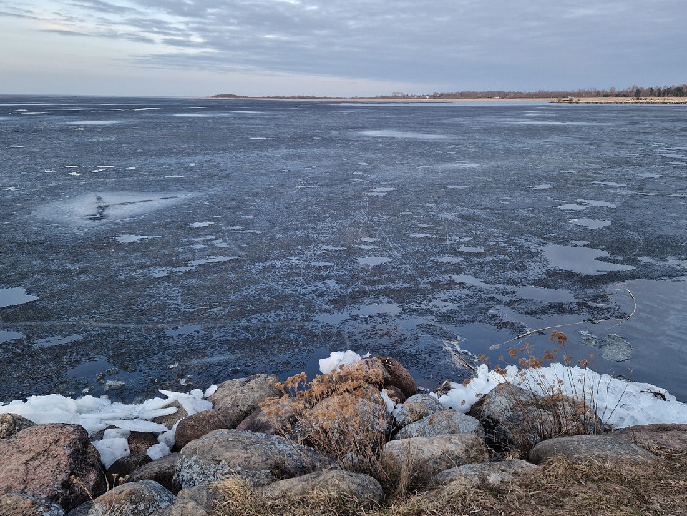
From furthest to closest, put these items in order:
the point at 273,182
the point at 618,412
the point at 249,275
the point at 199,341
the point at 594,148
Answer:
the point at 594,148 → the point at 273,182 → the point at 249,275 → the point at 199,341 → the point at 618,412

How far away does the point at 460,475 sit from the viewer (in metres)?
3.12

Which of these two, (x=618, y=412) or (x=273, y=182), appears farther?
(x=273, y=182)

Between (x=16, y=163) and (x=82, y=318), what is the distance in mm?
13525

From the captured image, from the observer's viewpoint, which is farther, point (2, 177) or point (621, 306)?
point (2, 177)

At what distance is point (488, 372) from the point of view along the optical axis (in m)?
5.20

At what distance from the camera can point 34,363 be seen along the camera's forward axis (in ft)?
17.2

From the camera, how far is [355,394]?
4.02 meters

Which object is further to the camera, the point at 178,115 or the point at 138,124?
the point at 178,115

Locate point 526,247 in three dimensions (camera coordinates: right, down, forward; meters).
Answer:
(3.04, -0.17, 8.71)

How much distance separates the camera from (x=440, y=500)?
284 cm

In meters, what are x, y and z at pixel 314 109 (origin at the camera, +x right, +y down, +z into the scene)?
(-3.92, -20.28, 71.43)

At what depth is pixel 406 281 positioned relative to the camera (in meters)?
7.31

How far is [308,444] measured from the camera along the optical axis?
404cm

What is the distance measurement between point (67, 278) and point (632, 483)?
7077 mm

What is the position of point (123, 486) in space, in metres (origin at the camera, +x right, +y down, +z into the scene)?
(-1.31, 1.37, 3.09)

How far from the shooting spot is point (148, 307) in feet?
21.3

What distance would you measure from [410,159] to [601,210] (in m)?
8.09

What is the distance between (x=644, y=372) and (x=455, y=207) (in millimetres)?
6580

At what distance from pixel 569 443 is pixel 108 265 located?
266 inches

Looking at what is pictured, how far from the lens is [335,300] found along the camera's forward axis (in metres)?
6.76

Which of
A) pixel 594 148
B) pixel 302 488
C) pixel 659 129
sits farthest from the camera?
pixel 659 129

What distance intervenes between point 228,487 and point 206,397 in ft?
5.82
